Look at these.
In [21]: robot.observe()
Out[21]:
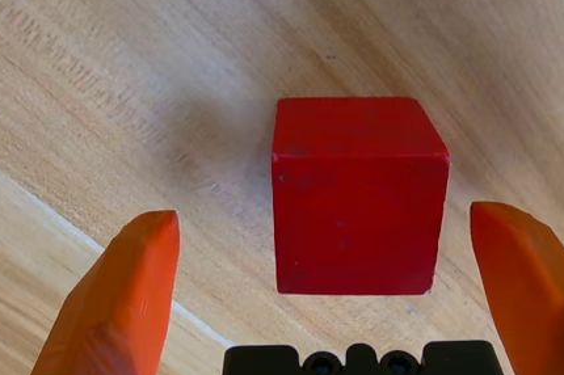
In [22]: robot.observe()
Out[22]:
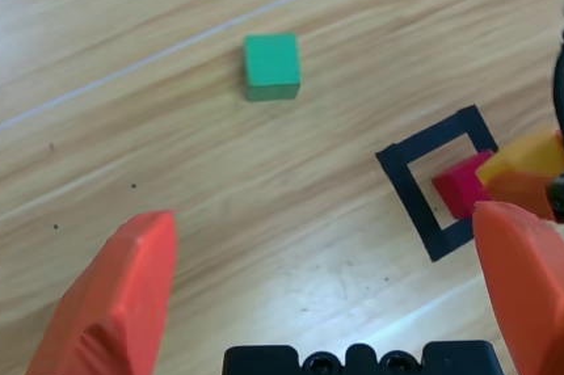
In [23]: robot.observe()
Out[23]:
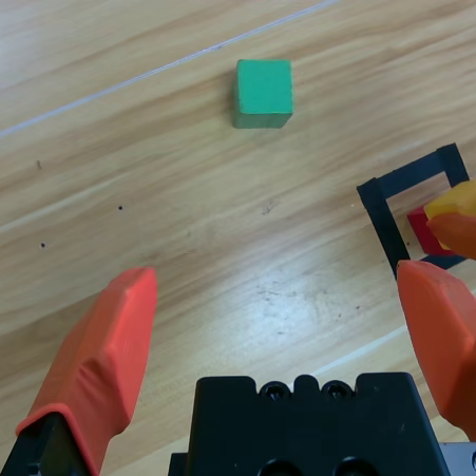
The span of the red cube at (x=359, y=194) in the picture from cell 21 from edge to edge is 39 mm.
